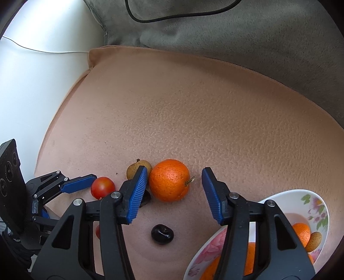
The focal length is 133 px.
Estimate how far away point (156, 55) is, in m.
0.213
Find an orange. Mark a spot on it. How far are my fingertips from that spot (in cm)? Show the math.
Where the fingertips would meet: at (174, 172), depth ≈ 12.9 cm
Orange: at (169, 179), depth ≈ 10.7 cm
Ahead = object depth - fingertip depth = 10.7 - 12.9 = -2.2 cm
Right of the fingertips ≈ -0.4 cm
Down from the fingertips ≈ 0.1 cm
Distance = √(ahead² + right² + down²) = √((-2.2)² + (-0.4)² + 0.1²) = 2.2 cm
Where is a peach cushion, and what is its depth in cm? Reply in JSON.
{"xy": [193, 103], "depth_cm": 16.2}
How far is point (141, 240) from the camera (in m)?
0.115
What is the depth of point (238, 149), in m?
0.129
